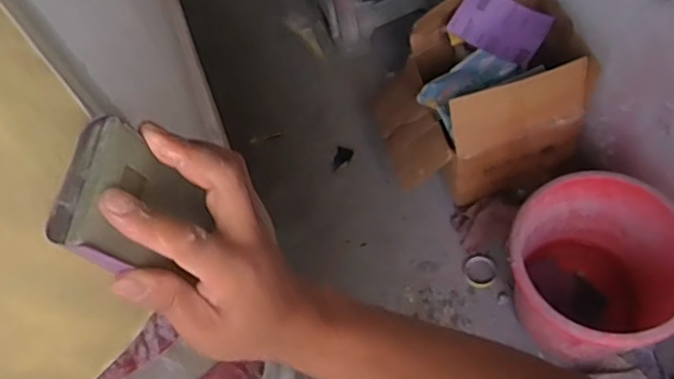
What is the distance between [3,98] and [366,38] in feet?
5.75

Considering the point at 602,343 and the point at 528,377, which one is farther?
the point at 602,343

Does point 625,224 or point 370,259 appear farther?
point 370,259

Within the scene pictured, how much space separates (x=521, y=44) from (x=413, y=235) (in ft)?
1.83

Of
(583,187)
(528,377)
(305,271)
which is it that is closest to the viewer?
(528,377)

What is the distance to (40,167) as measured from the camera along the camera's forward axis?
293mm

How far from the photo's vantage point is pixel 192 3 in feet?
5.88

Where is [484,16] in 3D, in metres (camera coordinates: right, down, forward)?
(0.365, -0.427, 1.510)

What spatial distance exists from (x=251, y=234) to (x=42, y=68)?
13.1cm

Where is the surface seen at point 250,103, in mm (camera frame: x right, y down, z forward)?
(-252, -252, 1800)

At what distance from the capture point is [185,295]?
1.083 feet

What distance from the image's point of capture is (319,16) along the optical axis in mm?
2017

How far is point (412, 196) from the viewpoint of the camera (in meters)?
1.63

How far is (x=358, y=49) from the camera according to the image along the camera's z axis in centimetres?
198.9

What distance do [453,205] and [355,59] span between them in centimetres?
66.7

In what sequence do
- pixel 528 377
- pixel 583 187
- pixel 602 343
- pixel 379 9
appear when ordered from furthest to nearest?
pixel 379 9
pixel 583 187
pixel 602 343
pixel 528 377

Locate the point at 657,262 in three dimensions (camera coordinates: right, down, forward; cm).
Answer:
(73.7, 16.7, 139.2)

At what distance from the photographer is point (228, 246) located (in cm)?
31.8

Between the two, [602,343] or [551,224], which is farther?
[551,224]

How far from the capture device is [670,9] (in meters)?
1.13

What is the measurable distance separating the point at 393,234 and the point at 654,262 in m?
0.62

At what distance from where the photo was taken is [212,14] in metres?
1.82

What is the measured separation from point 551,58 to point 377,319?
4.394ft
